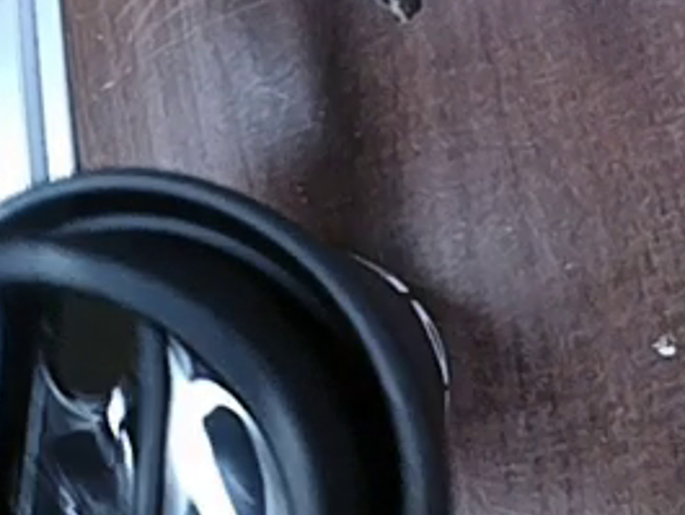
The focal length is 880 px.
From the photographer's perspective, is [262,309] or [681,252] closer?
[262,309]

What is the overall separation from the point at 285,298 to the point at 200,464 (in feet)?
0.07

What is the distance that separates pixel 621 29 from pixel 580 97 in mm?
21

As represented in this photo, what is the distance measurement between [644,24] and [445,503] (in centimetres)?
15.3

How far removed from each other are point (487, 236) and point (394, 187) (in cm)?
2.8

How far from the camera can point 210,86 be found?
255mm

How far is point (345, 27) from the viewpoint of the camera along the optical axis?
9.52 inches

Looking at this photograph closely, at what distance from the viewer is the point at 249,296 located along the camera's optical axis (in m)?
0.10

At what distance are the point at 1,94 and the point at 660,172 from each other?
0.703 ft

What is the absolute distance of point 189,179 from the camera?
0.367 feet

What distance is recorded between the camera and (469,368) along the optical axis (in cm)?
21.4

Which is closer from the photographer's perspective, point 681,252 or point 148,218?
point 148,218

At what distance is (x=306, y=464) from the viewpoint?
0.10m

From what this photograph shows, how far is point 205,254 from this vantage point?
0.11 meters

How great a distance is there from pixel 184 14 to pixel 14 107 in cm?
7.0

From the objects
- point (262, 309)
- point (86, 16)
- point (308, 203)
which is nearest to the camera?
point (262, 309)

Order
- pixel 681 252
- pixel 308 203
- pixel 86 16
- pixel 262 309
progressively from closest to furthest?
pixel 262 309 < pixel 681 252 < pixel 308 203 < pixel 86 16

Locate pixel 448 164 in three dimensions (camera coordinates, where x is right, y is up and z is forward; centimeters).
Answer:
(2.7, 2.4, 22.5)

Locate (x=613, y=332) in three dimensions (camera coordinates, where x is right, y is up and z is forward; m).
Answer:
(0.065, -0.017, 0.203)

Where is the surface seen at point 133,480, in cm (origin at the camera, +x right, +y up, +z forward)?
(-2.6, -2.8, 10.7)

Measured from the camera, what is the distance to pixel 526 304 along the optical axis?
0.694 feet

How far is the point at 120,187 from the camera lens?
4.48 inches

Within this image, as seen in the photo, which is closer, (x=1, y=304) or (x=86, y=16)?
(x=1, y=304)
